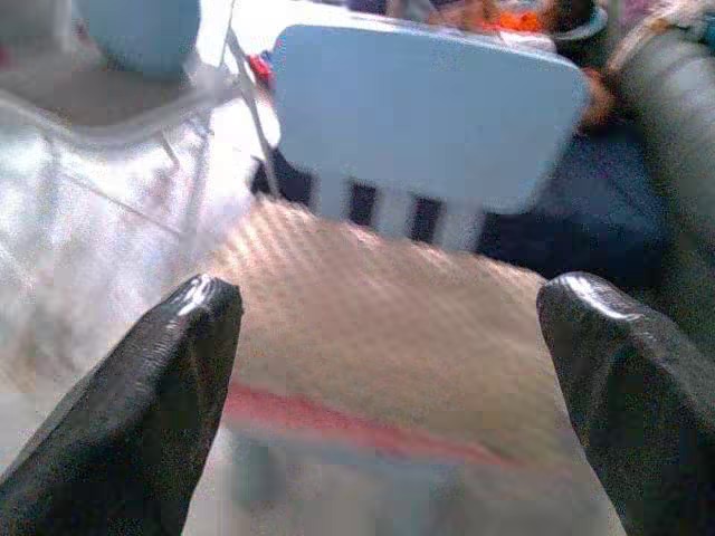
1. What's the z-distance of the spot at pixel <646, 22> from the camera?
1222 millimetres
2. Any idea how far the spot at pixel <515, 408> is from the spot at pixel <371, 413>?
141 millimetres
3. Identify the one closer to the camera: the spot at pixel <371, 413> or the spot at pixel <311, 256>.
the spot at pixel <371, 413>
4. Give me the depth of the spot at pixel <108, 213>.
1147 millimetres
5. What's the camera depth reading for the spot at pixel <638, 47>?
1223 millimetres
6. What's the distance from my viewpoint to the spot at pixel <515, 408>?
440 millimetres
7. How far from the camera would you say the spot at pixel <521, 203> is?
560 millimetres
